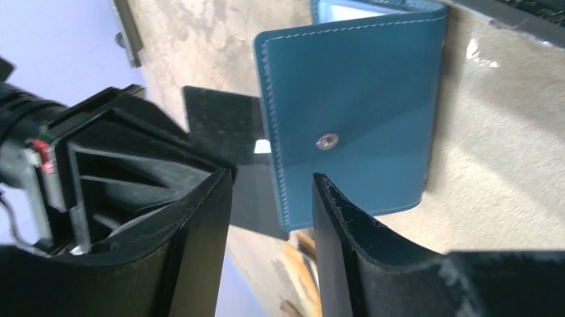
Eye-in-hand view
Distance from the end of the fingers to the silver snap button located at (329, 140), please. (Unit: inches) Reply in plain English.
About 1.2 in.
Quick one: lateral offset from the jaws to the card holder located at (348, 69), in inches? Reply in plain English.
I'd say 1.2 in to the right.
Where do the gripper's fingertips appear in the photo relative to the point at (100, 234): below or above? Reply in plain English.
In the photo, the gripper's fingertips are above the point at (100, 234).
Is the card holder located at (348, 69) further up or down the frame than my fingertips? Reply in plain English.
The card holder located at (348, 69) is further up in the frame.
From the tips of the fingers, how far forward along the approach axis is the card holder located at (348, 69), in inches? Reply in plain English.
Around 1.2 in to go.
